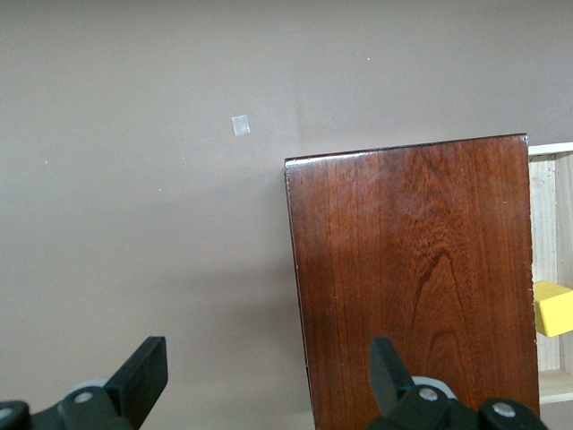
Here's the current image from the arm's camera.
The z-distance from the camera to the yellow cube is 42.7 cm.
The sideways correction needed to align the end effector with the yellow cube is 33.8 cm right.
